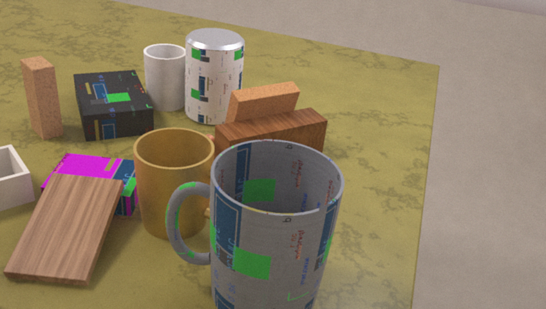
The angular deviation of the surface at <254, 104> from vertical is 15 deg.
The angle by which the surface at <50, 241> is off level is 15 deg.
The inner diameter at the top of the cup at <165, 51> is 5 cm.
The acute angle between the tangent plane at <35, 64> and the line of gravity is 90 deg.
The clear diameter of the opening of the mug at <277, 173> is 9 cm.
